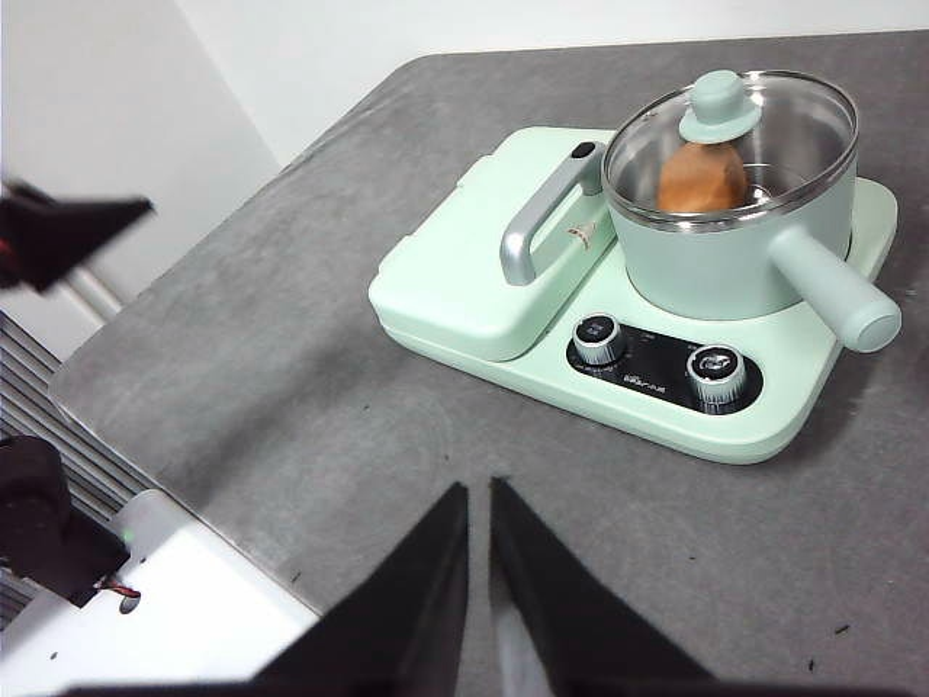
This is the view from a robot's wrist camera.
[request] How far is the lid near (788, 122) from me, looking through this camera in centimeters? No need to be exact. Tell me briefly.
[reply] It's 44cm away.
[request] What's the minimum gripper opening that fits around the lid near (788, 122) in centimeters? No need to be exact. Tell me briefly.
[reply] Something like 10cm.
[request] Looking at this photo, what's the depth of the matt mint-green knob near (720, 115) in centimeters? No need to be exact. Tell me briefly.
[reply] Depth: 40cm.
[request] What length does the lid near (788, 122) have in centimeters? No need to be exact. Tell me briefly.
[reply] About 15cm.
